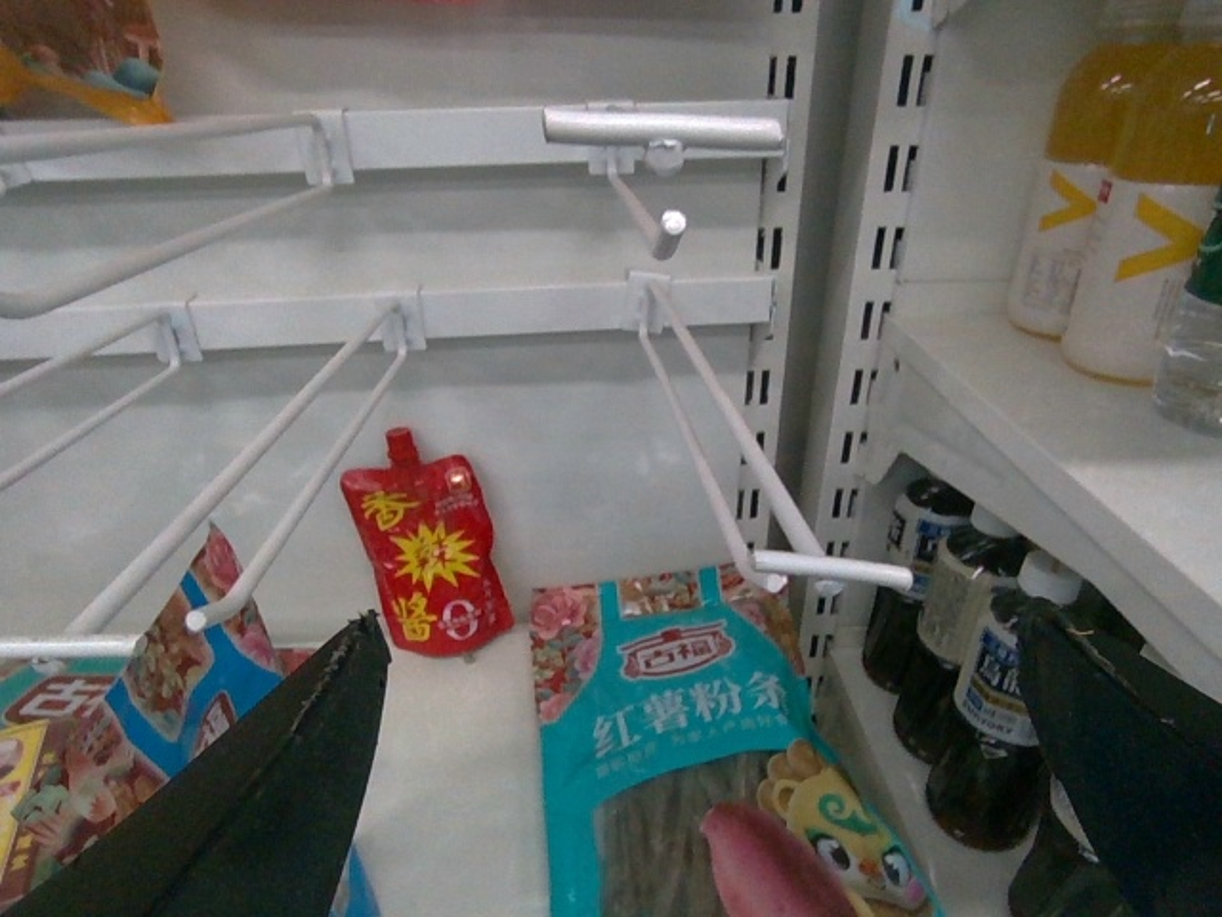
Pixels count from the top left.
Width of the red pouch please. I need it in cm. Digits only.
8.7

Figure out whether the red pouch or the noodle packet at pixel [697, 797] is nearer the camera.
noodle packet

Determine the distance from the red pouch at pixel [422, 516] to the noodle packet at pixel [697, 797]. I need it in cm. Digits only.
25.9

